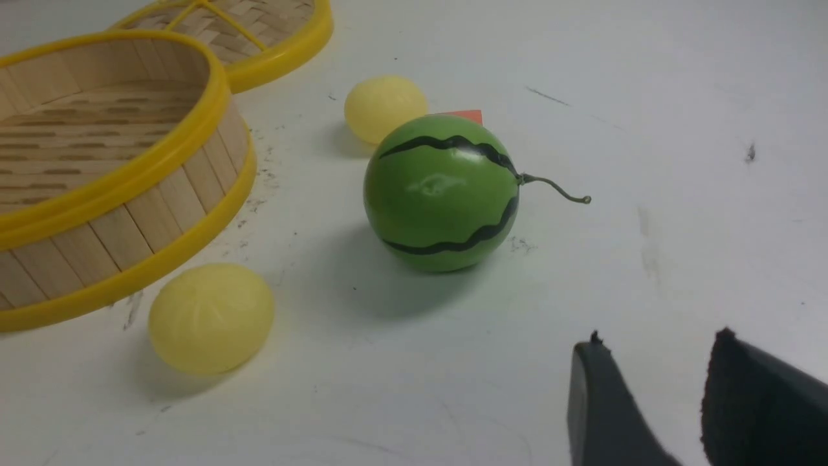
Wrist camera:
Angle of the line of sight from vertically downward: 48 degrees
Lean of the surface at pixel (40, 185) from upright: 89 degrees
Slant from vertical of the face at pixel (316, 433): 90 degrees
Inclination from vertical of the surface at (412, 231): 8 degrees
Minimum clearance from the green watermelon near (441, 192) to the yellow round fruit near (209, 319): 0.055 meters
